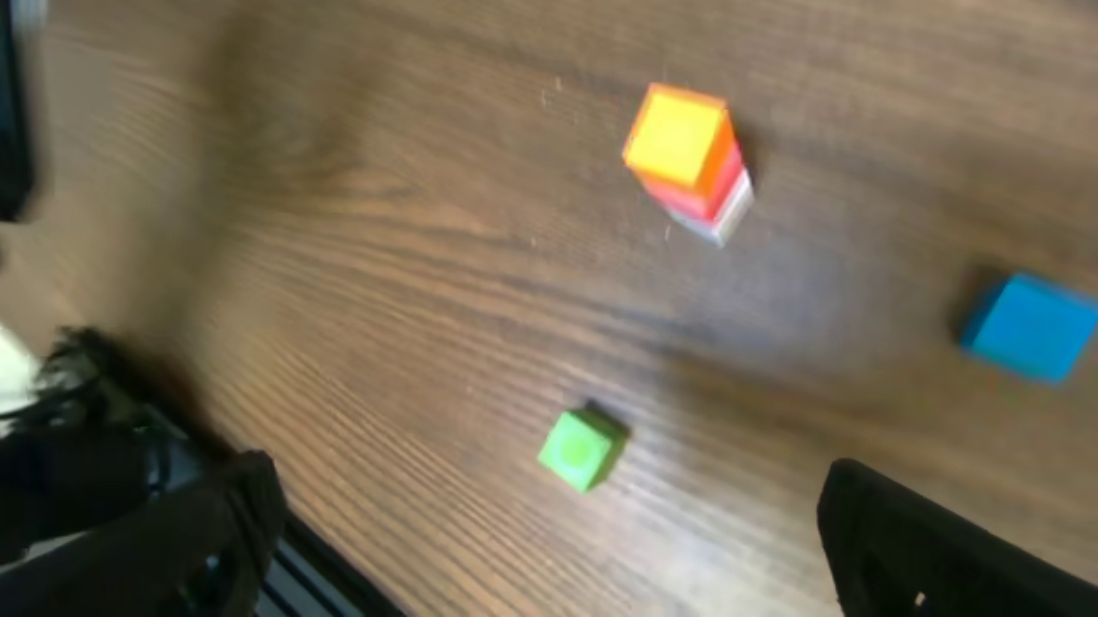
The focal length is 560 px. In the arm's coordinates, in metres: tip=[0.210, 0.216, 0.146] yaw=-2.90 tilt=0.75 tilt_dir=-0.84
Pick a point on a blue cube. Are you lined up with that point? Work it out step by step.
Blue cube: at (1026, 326)
Spot straight below the gripper: (698, 437)
Gap right in the picture ≈ 0.110 m
Gap up in the picture ≈ 0.042 m
Picture right, in the arm's axes = (cos(yaw), sin(yaw)) = (cos(-2.90), sin(-2.90)) = (-0.971, -0.239)
Picture up, in the arm's axes = (-sin(yaw), cos(yaw)) = (0.239, -0.971)
Move = gap right × picture right + gap up × picture up = 0.110 × (-0.971, -0.239) + 0.042 × (0.239, -0.971) = (-0.097, -0.067) m
Target = tip + move = (0.210, 0.216) + (-0.097, -0.067) = (0.113, 0.149) m
Length of the move = √((-0.097)² + (-0.067)²) = 0.118 m
Lined up (within 0.02 m)? 0.118 ≥ 0.02, so no
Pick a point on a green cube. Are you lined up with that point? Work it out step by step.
Green cube: at (580, 448)
Spot straight below the gripper: (698, 437)
Gap right in the picture ≈ -0.044 m
Gap up in the picture ≈ -0.005 m
Picture right, in the arm's axes = (cos(yaw), sin(yaw)) = (cos(-2.90), sin(-2.90)) = (-0.971, -0.239)
Picture up, in the arm's axes = (-sin(yaw), cos(yaw)) = (0.239, -0.971)
Move = gap right × picture right + gap up × picture up = -0.044 × (-0.971, -0.239) + (-0.005) × (0.239, -0.971) = (0.042, 0.015) m
Target = tip + move = (0.210, 0.216) + (0.042, 0.015) = (0.252, 0.231) m
Length of the move = √(0.042² + 0.015²) = 0.045 m
Lined up (within 0.02 m)? 0.045 ≥ 0.02, so no
